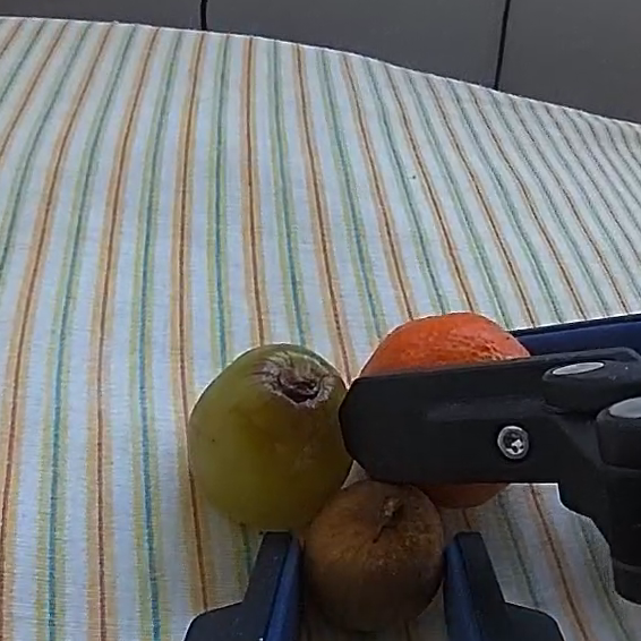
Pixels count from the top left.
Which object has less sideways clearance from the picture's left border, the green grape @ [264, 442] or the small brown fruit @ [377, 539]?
the green grape
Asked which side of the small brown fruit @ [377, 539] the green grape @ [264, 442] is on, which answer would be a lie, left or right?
right
